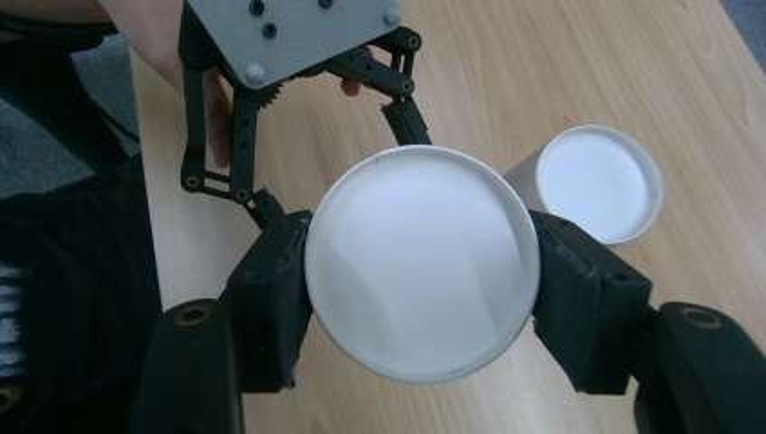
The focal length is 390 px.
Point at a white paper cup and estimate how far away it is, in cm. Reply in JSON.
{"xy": [602, 158], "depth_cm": 17.6}
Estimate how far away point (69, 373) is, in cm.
34.2
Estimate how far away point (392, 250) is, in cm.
8.8
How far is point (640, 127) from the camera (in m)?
0.367
